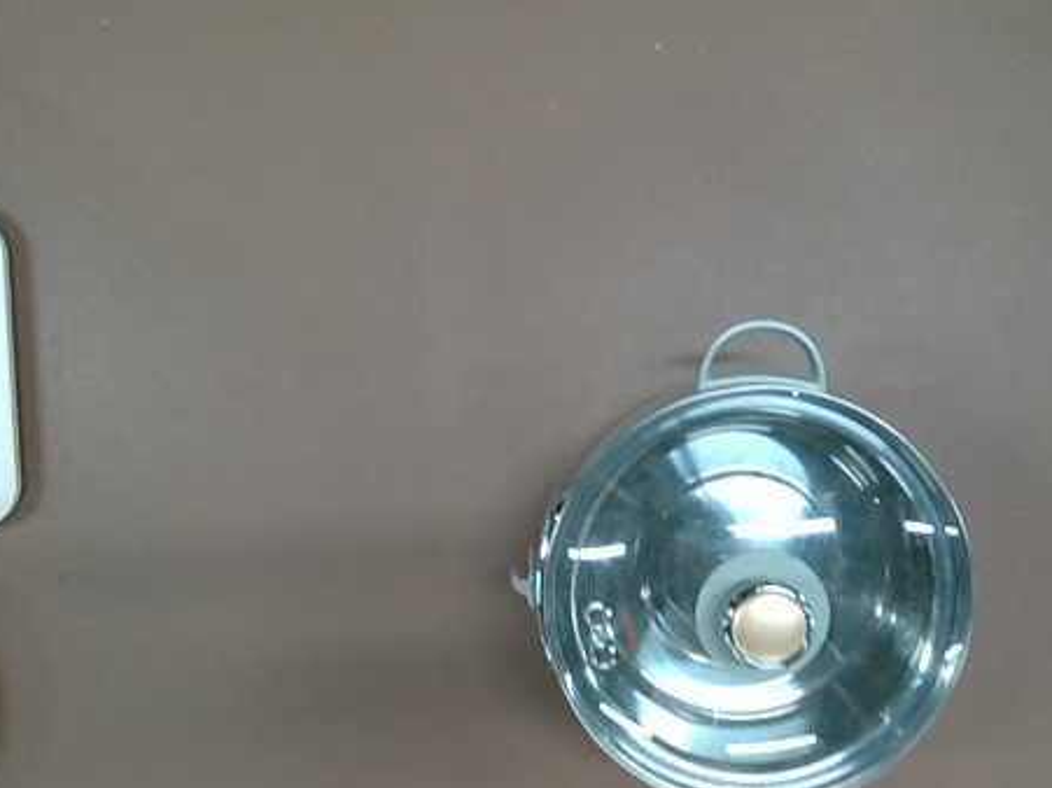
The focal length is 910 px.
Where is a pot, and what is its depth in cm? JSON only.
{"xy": [745, 588], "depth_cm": 46.3}
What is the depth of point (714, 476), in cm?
59.9
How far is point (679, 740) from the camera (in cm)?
53.5
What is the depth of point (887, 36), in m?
0.593
